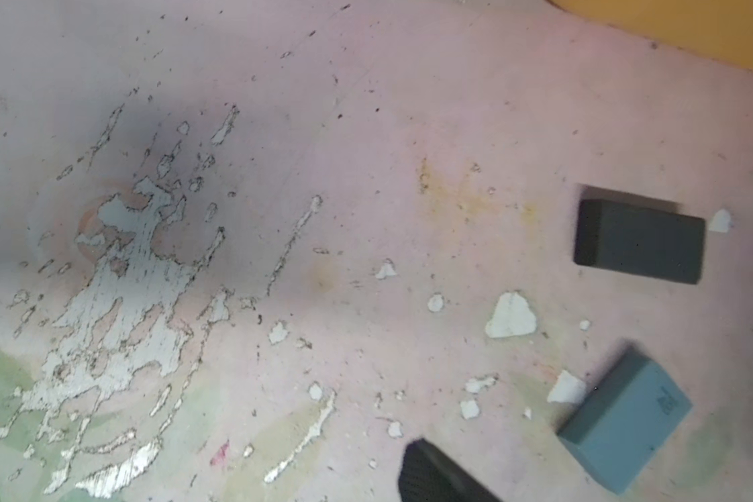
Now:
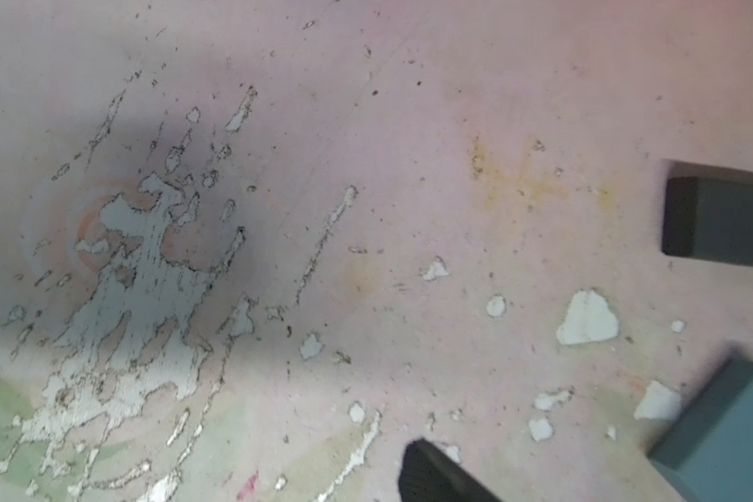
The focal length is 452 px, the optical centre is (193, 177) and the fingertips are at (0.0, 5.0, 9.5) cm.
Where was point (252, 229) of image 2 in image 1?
[230, 229]
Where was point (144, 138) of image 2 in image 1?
[140, 146]
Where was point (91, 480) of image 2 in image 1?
[82, 445]
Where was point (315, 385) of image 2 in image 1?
[281, 367]
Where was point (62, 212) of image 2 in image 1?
[64, 208]
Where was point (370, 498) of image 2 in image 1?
[324, 466]
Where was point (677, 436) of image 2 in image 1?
[581, 417]
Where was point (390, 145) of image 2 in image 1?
[351, 162]
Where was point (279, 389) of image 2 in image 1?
[249, 369]
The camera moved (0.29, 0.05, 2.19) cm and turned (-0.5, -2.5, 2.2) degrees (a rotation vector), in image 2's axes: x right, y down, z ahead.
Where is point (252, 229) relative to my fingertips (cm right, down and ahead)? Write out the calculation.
In image 1: (230, 229)
Lens distortion: small
Without the rotation = (230, 229) rotated by (0.5, 2.5, -2.2) degrees = (252, 223)
Shift in y = 223 - 229 = -6 px, too small to triangulate
Depth by eye ≈ 14.9 cm
Right of the camera = (x - centre x) * depth / focal length = (252 - 193) * 14.9 / 452 = 1.9 cm
Down from the camera = (y - centre y) * depth / focal length = (229 - 177) * 14.9 / 452 = 1.7 cm
Offset = (right, down, depth) - fingertips = (1.9, 1.7, 14.9) - (0.0, 5.0, 9.5) = (1.9, -3.3, 5.4) cm
Between the fingers? no
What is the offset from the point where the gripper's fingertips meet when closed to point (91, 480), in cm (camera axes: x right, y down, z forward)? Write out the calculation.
In image 1: (82, 445)
Lens distortion: small
Without the rotation = (82, 445) rotated by (0.5, 2.5, -2.2) degrees = (113, 441)
Shift in y = 441 - 480 = -39 px
Pixels from centre = 441 - 177 = 264 px
Depth = (focal length * move down - pixels from centre * move ahead) / shift = (452 * 0.05 - 264 * 2.19) / (-39) = (22.6 - 578.16) / (-39) = -555.56 / (-39) = 14.2 cm
Right of the camera ≈ -3.2 cm
Down from the camera ≈ 8.9 cm
Offset = (right, down, depth) - fingertips = (-3.2, 8.9, 14.2) - (0.0, 5.0, 9.5) = (-3.2, 3.9, 4.7) cm
Between the fingers? no
